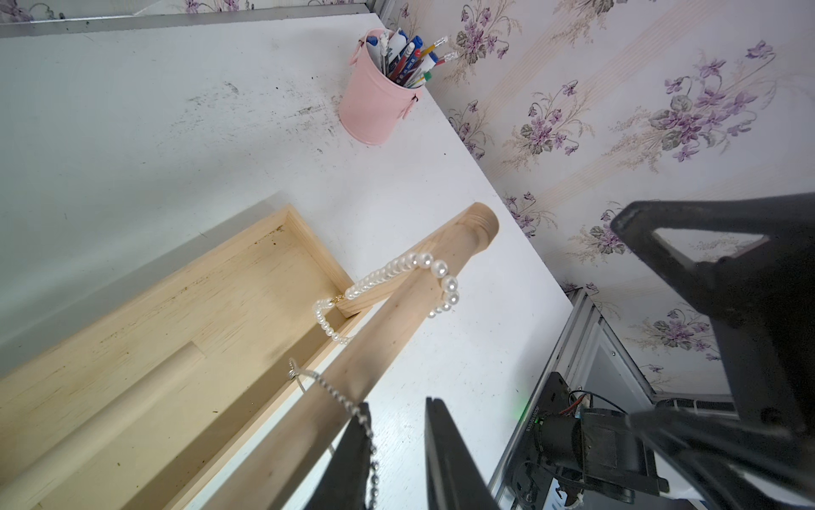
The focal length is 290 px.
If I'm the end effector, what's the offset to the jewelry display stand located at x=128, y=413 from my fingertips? Left 5.5 inches, then down 1.8 inches, then forward 1.3 inches.
